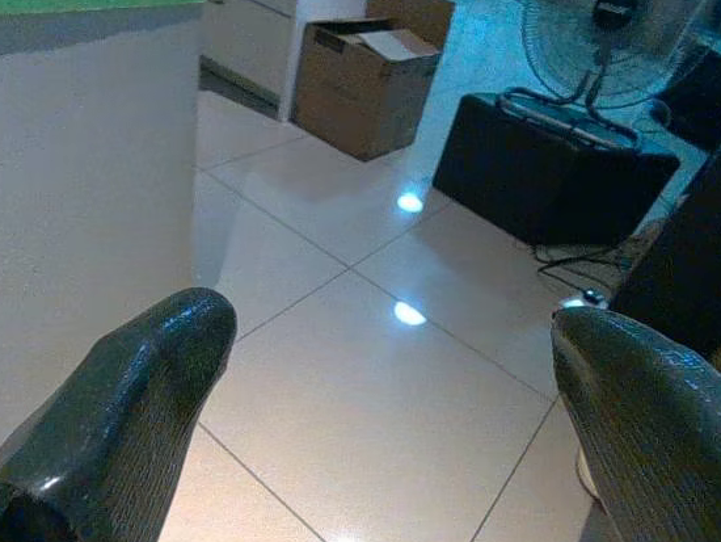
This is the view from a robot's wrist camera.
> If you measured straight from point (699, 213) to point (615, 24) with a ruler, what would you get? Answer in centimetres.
55.0 centimetres.
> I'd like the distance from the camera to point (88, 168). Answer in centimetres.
58.7 centimetres.
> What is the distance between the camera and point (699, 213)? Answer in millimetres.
1009 millimetres.
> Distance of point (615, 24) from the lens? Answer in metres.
1.283 metres.
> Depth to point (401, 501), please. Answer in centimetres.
88.9 centimetres.
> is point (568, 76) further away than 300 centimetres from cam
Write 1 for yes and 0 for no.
0
